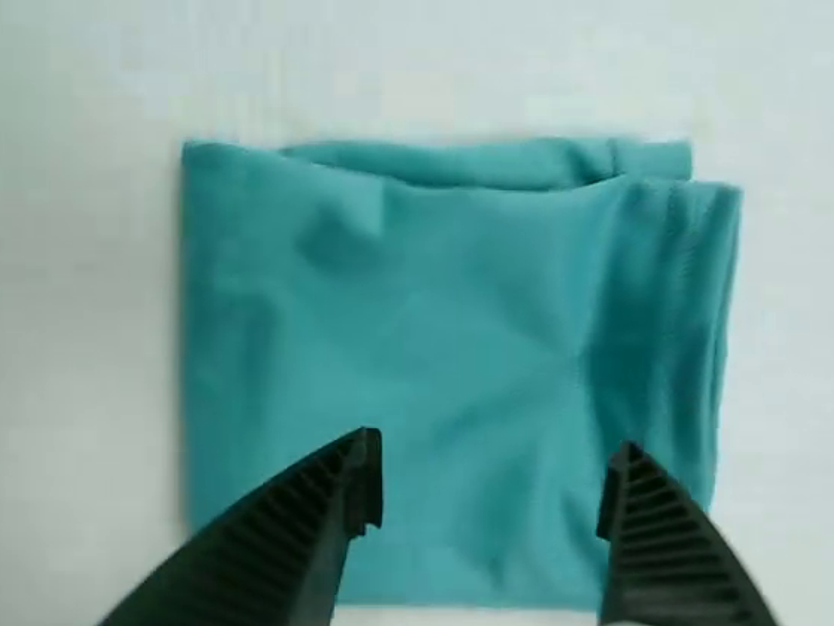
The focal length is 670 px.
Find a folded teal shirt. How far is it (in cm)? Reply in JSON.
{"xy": [436, 298], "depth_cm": 20.3}
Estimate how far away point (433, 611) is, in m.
0.23
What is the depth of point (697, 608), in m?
0.09
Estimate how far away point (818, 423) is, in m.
0.23
